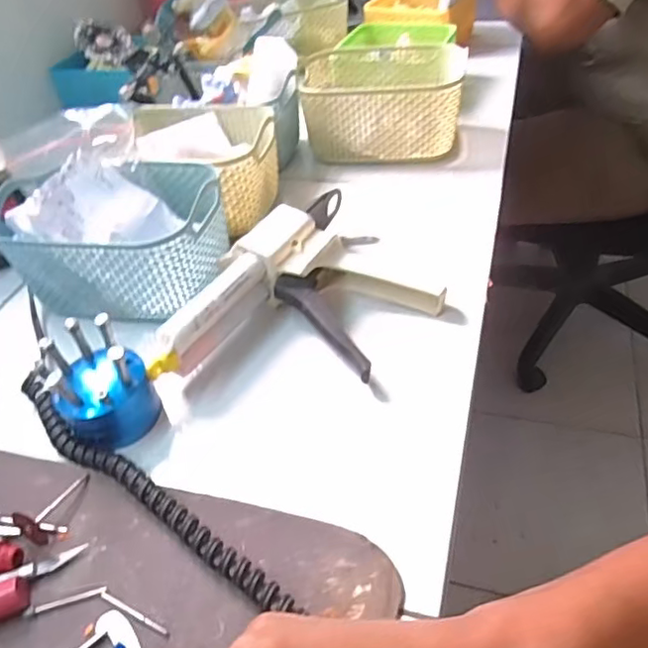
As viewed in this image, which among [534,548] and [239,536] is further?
[534,548]

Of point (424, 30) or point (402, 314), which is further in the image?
point (424, 30)

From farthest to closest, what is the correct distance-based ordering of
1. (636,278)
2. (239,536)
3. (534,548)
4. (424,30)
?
(636,278) → (534,548) → (424,30) → (239,536)

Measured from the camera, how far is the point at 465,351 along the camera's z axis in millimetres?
412

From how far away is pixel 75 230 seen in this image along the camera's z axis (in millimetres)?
456

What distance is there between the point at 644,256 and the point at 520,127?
26.47 inches

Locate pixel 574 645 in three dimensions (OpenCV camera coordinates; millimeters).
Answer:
(86, 111, 200)

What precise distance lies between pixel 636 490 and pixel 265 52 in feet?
3.51

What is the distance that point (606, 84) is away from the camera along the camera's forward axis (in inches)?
40.96

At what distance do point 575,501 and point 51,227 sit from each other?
3.421ft

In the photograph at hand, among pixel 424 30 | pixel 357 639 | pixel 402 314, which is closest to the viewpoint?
pixel 357 639

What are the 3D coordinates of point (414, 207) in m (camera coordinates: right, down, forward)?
(0.087, -0.112, 0.560)

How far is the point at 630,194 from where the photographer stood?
41.12 inches

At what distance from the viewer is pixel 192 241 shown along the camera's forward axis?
1.394ft

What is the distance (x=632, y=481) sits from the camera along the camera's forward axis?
1149 millimetres

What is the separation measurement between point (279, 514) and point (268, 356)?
12.9 centimetres

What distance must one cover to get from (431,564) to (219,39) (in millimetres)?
645

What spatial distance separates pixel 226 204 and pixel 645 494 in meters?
1.07

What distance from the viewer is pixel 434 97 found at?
1.827 ft

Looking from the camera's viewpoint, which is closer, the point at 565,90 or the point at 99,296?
the point at 99,296

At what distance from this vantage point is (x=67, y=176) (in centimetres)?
46.5

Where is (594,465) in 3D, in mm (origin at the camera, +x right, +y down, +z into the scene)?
(518, 271, 1116)

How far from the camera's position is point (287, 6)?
842mm
